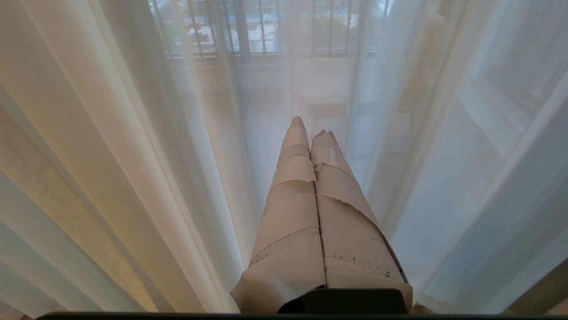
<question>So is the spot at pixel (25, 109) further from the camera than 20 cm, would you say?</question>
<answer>yes</answer>
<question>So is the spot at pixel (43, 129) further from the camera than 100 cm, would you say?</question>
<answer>no</answer>
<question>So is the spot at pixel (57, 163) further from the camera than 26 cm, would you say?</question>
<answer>yes</answer>
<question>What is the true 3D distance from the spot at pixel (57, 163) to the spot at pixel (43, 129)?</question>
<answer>7 cm</answer>
